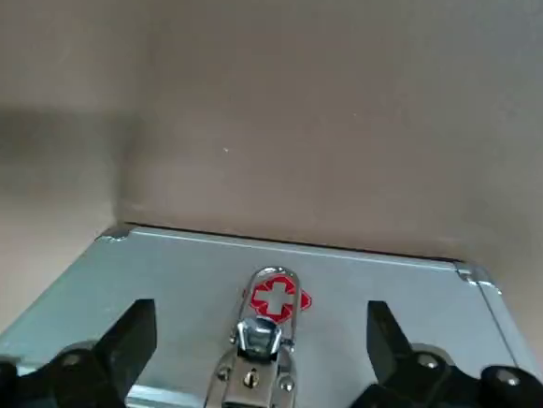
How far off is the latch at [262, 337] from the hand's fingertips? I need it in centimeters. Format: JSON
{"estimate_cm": 1.3}
